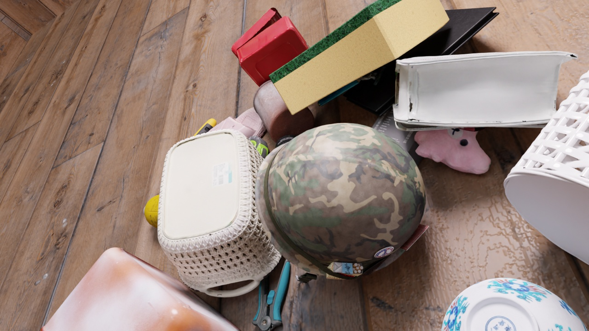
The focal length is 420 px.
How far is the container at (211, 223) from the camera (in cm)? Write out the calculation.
Endpoints: (218, 130), (219, 297)
Real size ≈ 26.5 cm
Size in the image = sqrt((219 - 218)^2 + (297 - 130)^2) = 167 px
Depth = focal length * real size / size in the image = 420 * 26.5 / 167 = 66.6 cm
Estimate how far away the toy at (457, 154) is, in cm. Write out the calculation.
Endpoints: (415, 149), (490, 163)
Real size ≈ 10.5 cm
Size in the image = sqrt((490 - 415)^2 + (163 - 149)^2) = 76 px
Depth = focal length * real size / size in the image = 420 * 10.5 / 76 = 58.0 cm
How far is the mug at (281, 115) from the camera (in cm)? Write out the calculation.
Endpoints: (267, 81), (298, 135)
Real size ≈ 11.8 cm
Size in the image = sqrt((298 - 267)^2 + (135 - 81)^2) = 62 px
Depth = focal length * real size / size in the image = 420 * 11.8 / 62 = 79.9 cm
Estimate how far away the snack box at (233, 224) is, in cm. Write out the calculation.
Endpoints: (240, 187), (240, 261)
Real size ≈ 13.4 cm
Size in the image = 261 - 187 = 74 px
Depth = focal length * real size / size in the image = 420 * 13.4 / 74 = 76.1 cm
